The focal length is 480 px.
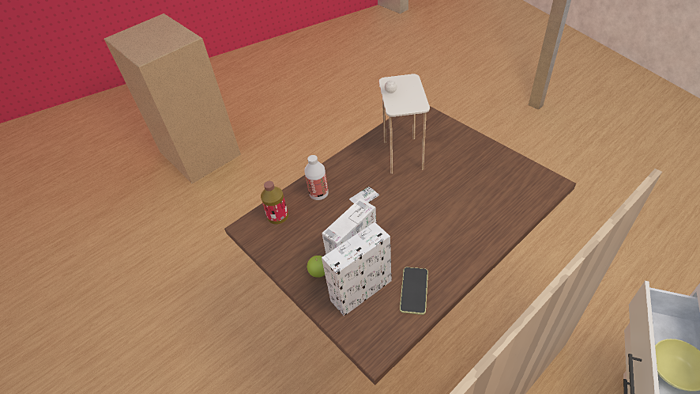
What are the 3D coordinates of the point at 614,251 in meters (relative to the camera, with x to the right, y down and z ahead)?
(0.836, 0.174, 1.510)

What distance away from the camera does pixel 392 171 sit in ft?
5.334

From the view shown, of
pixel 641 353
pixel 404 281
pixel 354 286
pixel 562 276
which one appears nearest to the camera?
pixel 562 276

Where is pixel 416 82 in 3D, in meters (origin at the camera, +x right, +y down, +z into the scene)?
(0.214, -0.366, 1.534)

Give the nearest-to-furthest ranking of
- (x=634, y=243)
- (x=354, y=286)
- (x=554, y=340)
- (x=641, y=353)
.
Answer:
(x=354, y=286) < (x=641, y=353) < (x=554, y=340) < (x=634, y=243)

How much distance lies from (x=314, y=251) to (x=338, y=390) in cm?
88.2

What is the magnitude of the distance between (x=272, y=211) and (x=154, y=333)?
1.218m

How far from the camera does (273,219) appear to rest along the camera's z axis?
4.936 ft

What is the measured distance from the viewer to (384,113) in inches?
64.81

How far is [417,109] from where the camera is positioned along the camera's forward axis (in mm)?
1439

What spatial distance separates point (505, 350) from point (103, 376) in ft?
6.180

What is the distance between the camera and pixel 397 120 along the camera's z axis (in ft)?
5.988

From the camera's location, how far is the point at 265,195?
1448 mm

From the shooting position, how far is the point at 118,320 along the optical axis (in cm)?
234.2

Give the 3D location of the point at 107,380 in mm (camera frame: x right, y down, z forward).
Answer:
(-1081, 816, 2138)

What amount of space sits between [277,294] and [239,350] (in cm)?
31.8

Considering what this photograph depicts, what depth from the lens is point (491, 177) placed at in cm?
158.5

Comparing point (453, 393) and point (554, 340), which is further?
point (554, 340)

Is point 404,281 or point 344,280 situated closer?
point 344,280

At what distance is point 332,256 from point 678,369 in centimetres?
116.6

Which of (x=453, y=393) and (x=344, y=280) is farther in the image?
(x=344, y=280)

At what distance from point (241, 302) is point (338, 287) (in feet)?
4.302

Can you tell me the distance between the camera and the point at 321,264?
1338 millimetres
